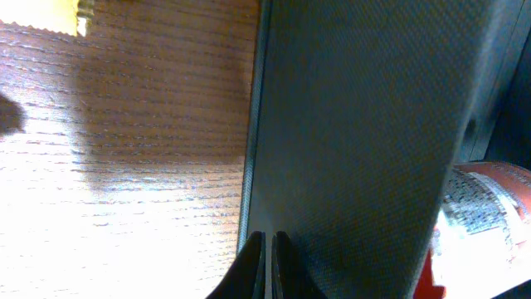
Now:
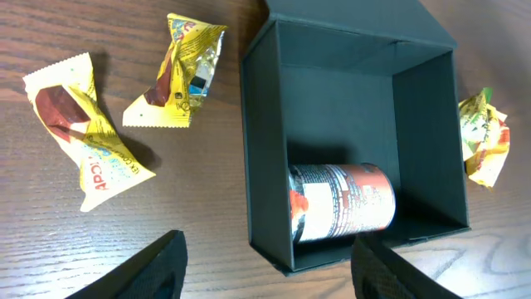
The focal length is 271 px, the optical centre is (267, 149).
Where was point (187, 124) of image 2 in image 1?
[77, 27]
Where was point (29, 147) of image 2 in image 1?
out of view
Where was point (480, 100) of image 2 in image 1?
out of view
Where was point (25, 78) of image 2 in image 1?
out of view
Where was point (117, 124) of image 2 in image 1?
out of view
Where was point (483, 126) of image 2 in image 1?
out of view
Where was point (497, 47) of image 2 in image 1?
out of view
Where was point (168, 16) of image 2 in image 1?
out of view
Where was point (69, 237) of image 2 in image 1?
out of view
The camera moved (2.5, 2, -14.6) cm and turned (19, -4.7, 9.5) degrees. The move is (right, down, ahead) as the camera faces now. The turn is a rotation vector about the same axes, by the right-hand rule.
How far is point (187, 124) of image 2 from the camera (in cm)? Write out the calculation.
Same point in image 1: (77, 27)
Lens distortion: small
With the camera's turn undone = (77, 27) rotated by (-19, 4.7, -9.5) degrees = (111, 154)
Parallax in x = 111 - 187 = -76 px
Pixels from centre = 111 - 267 = -156 px
Depth = (focal length * move right - pixels from centre * move ahead) / parallax = (271 * 2.5 - (-156) * (-14.6)) / (-76) = (677.5 - 2277.6) / (-76) = -1600.1 / (-76) = 21.1 cm
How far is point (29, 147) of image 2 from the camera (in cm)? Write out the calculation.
Same point in image 1: out of view, so can't triangulate
Depth ≈ 19.8 cm
